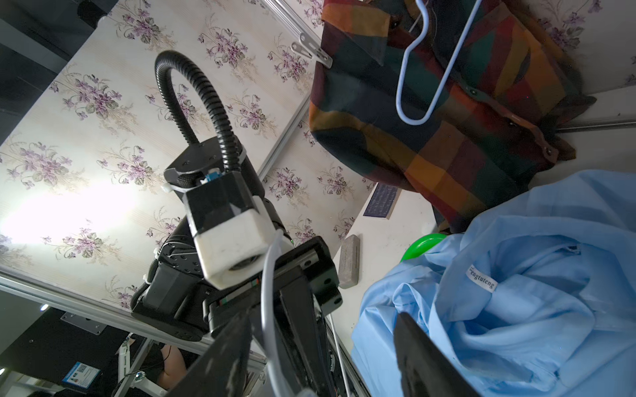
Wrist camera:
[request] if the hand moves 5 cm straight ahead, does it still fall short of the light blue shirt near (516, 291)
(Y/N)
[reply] Y
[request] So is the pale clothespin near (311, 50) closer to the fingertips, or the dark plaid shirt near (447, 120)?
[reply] The nearer one: the pale clothespin.
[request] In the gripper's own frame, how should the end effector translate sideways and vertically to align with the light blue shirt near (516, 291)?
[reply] The gripper should go 22.0 cm right and 11.4 cm down.
